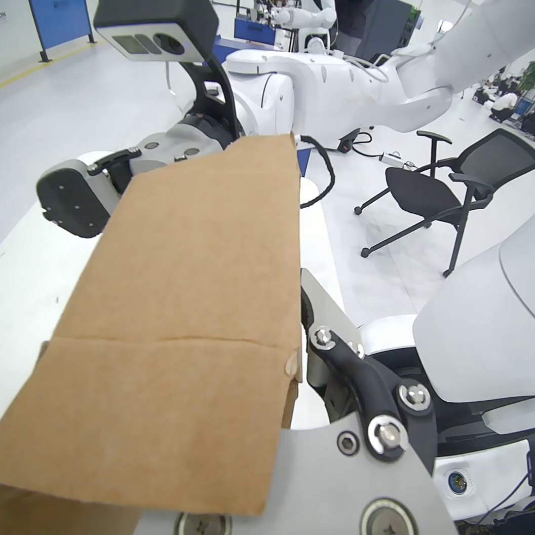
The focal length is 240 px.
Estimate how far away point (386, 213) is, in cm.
192.4
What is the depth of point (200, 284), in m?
0.076
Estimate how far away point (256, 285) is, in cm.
7.6
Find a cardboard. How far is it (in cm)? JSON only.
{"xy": [154, 400], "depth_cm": 5.5}
